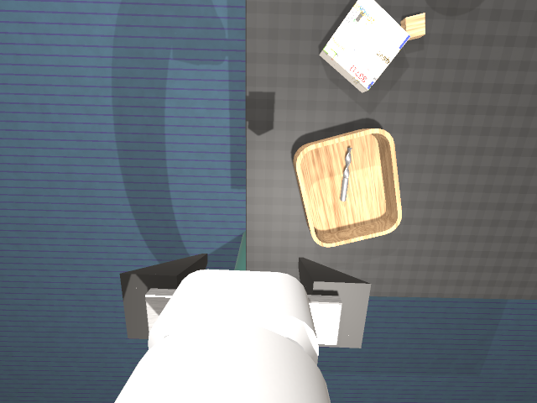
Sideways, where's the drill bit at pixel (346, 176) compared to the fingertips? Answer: right 13.2 centimetres
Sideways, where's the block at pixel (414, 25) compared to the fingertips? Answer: right 20.4 centimetres
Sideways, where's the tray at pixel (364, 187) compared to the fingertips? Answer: right 16.6 centimetres
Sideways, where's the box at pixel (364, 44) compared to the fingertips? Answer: right 13.5 centimetres
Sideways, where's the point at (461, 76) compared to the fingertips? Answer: right 29.1 centimetres
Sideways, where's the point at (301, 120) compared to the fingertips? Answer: right 5.9 centimetres
